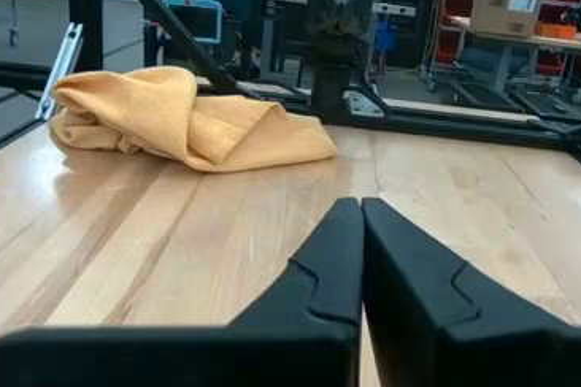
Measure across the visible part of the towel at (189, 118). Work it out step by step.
Real size: about 31.7 cm
Edge pixels: (53, 94), (333, 145)
Size in pixels = sqrt((333 - 53)^2 + (145 - 94)^2) = 285 px
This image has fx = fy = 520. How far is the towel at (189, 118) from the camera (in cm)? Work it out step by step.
Distance = focal length * real size / size in pixels = 520 * 31.7 / 285 = 57.8 cm
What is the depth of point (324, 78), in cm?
73.6
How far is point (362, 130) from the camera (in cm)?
72.7
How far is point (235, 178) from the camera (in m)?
0.545
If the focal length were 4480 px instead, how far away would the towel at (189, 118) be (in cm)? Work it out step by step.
Distance = focal length * real size / size in pixels = 4480 * 31.7 / 285 = 498.3 cm
